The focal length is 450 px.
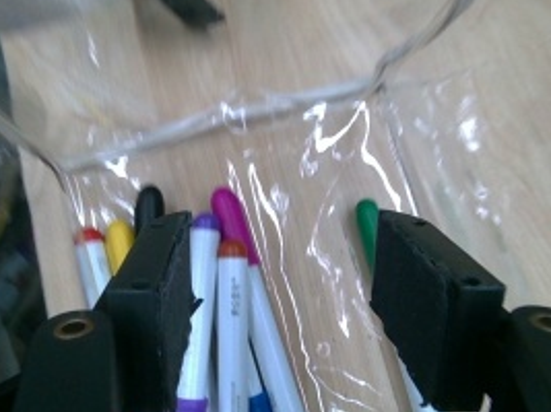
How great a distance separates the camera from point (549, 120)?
295 mm

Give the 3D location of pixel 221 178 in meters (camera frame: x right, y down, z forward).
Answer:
(-0.031, -0.016, 0.259)

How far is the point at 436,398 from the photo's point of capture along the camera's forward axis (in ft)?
0.253

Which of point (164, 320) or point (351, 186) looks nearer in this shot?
point (164, 320)

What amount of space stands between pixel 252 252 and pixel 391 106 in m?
0.129

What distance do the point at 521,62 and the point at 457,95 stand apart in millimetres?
53

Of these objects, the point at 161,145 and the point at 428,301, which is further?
the point at 161,145

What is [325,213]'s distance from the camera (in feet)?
0.858

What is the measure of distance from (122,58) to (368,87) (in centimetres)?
15.2

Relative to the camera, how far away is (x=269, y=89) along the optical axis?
27.7 cm

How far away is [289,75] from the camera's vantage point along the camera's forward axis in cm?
28.1

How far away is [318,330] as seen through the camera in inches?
9.65

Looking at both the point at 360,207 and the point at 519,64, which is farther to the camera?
the point at 519,64

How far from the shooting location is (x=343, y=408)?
0.237 metres

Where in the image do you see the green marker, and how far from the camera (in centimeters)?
[366,219], 25.1 centimeters

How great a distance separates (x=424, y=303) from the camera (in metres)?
0.081

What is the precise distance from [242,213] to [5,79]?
6.46 inches

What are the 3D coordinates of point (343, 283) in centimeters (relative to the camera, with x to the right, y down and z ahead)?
(3.8, 4.3, 25.3)

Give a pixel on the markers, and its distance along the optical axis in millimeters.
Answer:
[232, 307], 223 millimeters
